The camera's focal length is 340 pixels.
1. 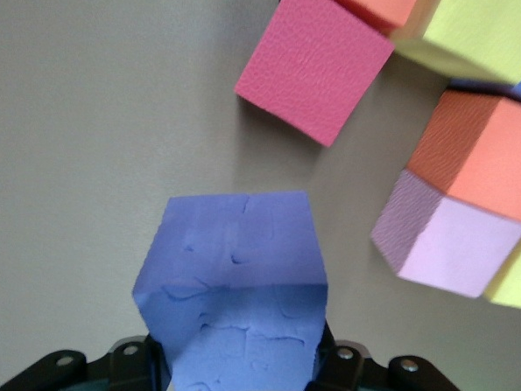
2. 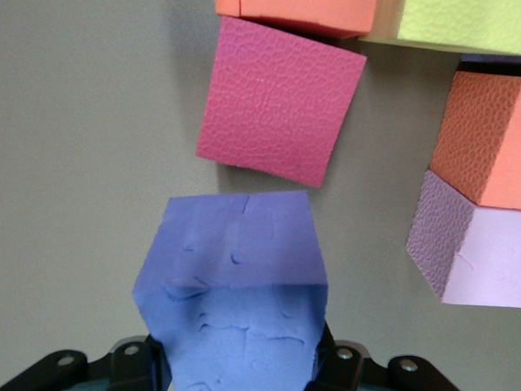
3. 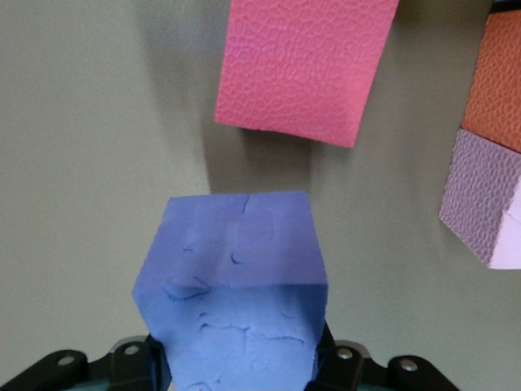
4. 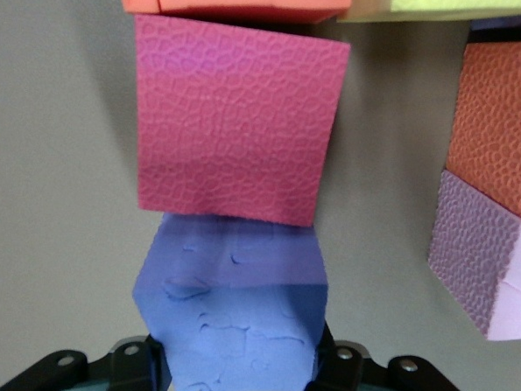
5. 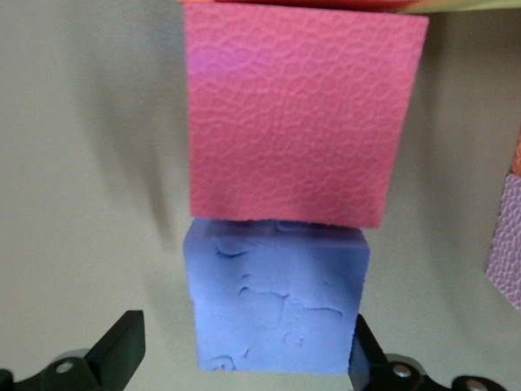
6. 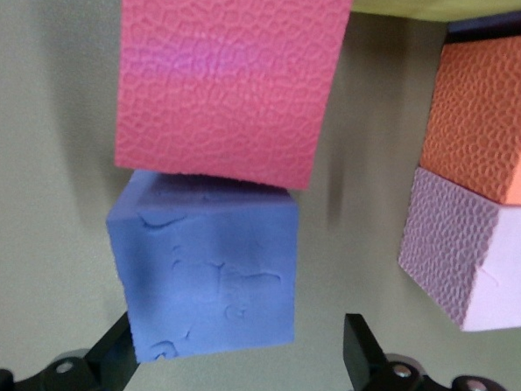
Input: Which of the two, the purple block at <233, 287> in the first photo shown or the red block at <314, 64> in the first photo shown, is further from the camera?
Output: the red block
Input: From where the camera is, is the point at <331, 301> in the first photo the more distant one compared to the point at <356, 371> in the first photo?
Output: yes
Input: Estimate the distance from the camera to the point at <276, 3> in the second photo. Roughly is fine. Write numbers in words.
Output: one hundred twenty-eight millimetres
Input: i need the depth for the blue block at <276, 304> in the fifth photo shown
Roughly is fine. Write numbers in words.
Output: one hundred fourteen millimetres
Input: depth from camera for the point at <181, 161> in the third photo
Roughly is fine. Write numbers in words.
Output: two hundred seven millimetres
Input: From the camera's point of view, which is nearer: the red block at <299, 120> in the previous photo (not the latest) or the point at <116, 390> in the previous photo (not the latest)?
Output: the red block at <299, 120> in the previous photo (not the latest)
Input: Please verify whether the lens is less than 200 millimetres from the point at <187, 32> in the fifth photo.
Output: yes
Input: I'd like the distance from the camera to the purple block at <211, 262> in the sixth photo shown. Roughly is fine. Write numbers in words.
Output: one hundred eight millimetres
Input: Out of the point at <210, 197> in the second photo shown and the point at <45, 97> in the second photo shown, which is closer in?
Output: the point at <210, 197> in the second photo shown
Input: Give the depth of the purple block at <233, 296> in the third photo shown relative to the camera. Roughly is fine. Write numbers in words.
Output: one hundred ten millimetres
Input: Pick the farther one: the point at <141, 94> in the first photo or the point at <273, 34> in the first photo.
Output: the point at <141, 94> in the first photo
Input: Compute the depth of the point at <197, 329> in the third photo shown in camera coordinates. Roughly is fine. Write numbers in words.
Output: one hundred eighteen millimetres
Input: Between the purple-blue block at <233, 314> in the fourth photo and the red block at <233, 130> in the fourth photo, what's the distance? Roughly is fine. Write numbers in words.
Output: sixty millimetres
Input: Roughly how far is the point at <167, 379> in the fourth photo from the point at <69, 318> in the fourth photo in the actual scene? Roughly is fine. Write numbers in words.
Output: one hundred thirteen millimetres
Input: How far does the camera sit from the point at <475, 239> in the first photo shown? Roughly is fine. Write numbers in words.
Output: two hundred nine millimetres
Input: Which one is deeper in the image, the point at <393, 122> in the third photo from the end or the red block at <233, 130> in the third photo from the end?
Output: the point at <393, 122> in the third photo from the end
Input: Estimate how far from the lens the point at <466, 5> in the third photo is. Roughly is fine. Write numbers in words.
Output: one hundred seventy-two millimetres
